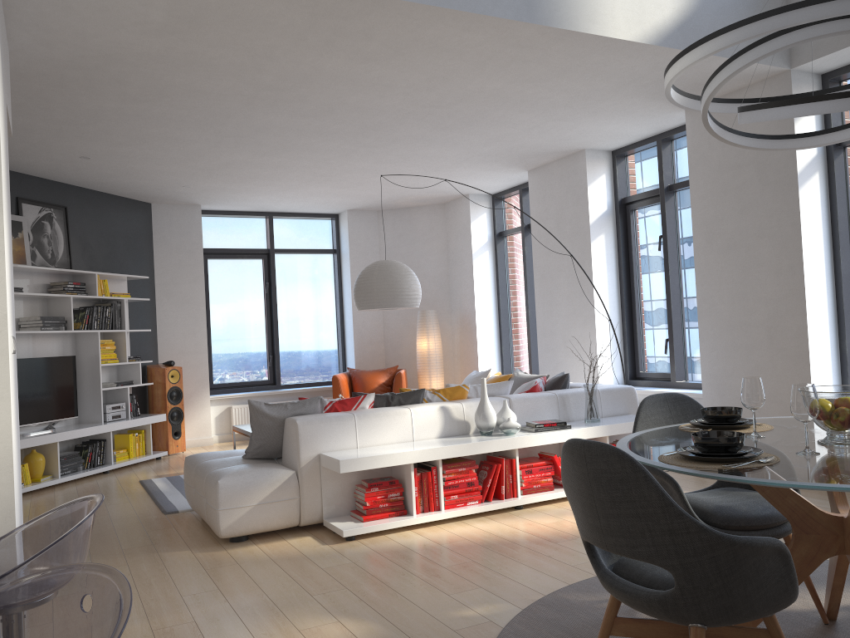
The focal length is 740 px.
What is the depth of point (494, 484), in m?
4.976
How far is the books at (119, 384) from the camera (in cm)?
795.1
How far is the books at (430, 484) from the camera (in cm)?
484.9
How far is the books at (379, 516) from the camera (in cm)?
472.4
